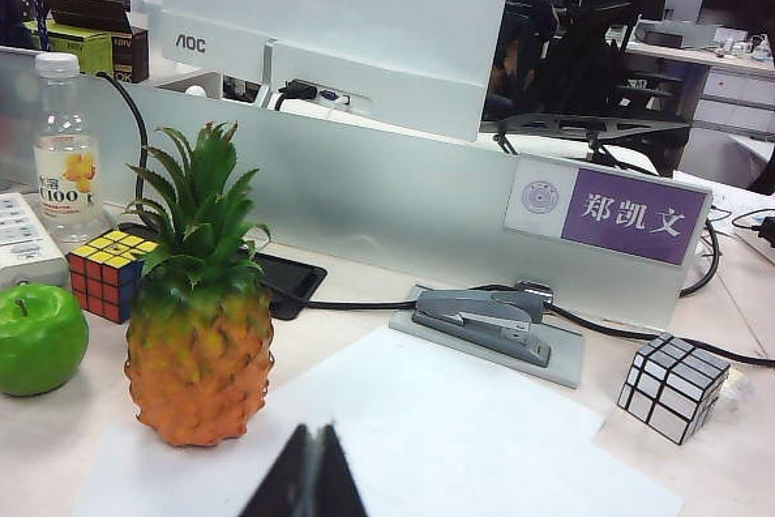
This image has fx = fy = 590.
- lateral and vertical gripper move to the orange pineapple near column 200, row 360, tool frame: 10 cm left / 21 cm down
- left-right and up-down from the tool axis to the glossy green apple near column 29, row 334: 24 cm left / 22 cm down
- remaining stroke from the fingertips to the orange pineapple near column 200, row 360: 21 cm
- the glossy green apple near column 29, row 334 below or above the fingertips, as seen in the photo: above
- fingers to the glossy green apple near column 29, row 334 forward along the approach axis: 24 cm
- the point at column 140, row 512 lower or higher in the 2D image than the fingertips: lower
